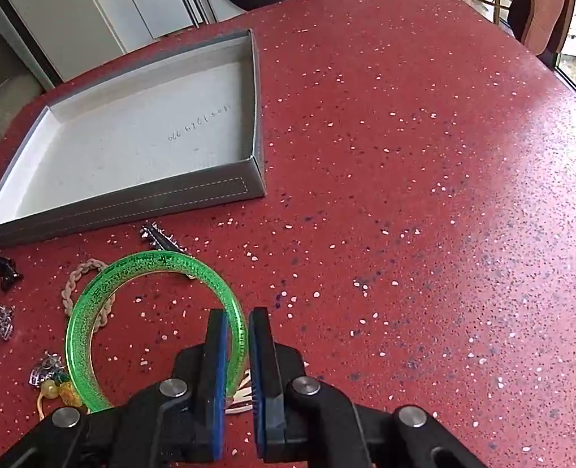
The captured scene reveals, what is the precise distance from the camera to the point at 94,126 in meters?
0.345

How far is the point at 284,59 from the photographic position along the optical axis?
0.338 meters

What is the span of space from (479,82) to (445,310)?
0.719 ft

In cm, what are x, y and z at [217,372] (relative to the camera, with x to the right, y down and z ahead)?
(-1.7, 3.4, 8.0)

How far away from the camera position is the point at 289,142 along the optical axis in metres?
0.262

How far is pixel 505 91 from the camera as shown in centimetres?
25.0

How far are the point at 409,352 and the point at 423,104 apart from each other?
19.6 cm

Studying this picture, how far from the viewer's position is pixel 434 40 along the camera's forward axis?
31.1 cm

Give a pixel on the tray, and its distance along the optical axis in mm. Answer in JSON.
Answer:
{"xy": [130, 208], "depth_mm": 235}

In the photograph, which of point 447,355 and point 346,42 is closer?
point 447,355

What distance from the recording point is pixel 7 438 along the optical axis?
0.160 metres

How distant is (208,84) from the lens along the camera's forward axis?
330 mm

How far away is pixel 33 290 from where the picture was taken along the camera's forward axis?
0.233m

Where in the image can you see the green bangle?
[154,327]

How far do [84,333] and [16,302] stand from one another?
0.596ft

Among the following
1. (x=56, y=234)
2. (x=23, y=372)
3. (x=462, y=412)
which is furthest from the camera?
(x=56, y=234)

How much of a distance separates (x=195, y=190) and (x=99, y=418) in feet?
0.585

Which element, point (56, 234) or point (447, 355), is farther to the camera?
point (56, 234)

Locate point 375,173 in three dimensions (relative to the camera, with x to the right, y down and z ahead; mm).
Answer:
(60, -41, 229)
